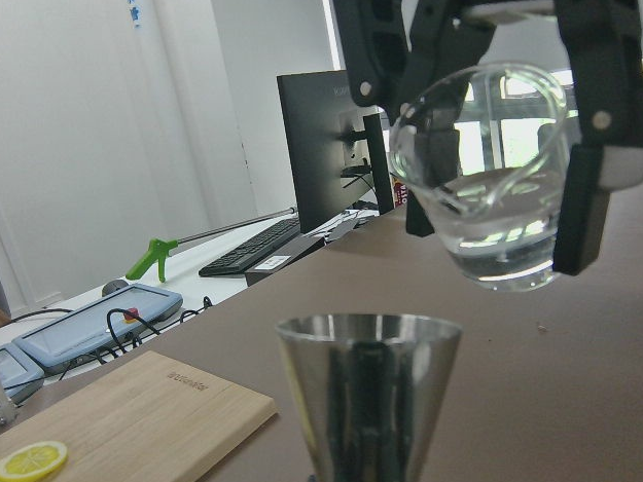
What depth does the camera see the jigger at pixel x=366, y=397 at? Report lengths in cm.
approximately 10.2 cm
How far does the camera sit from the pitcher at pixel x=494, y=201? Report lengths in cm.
approximately 13.8 cm
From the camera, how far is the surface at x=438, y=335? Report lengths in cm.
approximately 11.5 cm
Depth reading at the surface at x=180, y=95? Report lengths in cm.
approximately 256.3 cm
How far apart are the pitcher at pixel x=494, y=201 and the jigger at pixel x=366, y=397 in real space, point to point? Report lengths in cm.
approximately 7.0 cm
